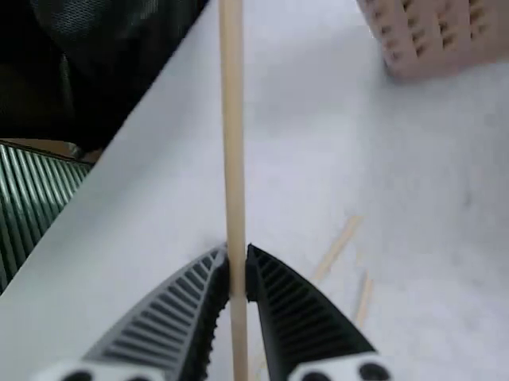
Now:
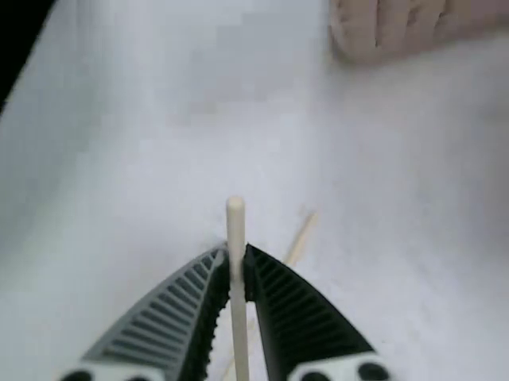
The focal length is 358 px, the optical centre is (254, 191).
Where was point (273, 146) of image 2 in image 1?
[323, 156]
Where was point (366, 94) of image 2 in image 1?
[414, 108]
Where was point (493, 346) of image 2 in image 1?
out of view
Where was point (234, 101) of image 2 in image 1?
[293, 118]
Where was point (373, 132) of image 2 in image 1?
[419, 143]
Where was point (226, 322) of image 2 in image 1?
hidden
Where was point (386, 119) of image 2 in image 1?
[433, 131]
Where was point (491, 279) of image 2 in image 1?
out of view
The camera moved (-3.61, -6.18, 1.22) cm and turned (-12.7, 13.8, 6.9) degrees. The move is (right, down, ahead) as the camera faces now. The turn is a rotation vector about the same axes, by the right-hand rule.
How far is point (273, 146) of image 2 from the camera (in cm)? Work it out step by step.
Match in image 1: (323, 156)
Lens distortion: small
With the camera's turn undone = (323, 156) rotated by (12.7, -13.8, -6.9) degrees = (227, 71)
Shift in y = 71 - 146 = -75 px
Pixels from centre = 71 - 191 = -120 px
Depth = (focal length · move down - pixels from centre · move ahead) / shift = (358 · (-6.18) - (-120) · 1.22) / (-75) = (-2212.44 - (-146.4)) / (-75) = -2066.04 / (-75) = 27.5 cm
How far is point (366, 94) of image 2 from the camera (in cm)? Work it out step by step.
Match in image 1: (414, 108)
Lens distortion: small
With the camera's turn undone = (414, 108) rotated by (12.7, -13.8, -6.9) degrees = (312, 14)
Shift in y = 14 - 94 = -80 px
Pixels from centre = 14 - 191 = -177 px
Depth = (focal length · move down - pixels from centre · move ahead) / shift = (358 · (-6.18) - (-177) · 1.22) / (-80) = (-2212.44 - (-215.94)) / (-80) = -1996.5 / (-80) = 25.0 cm
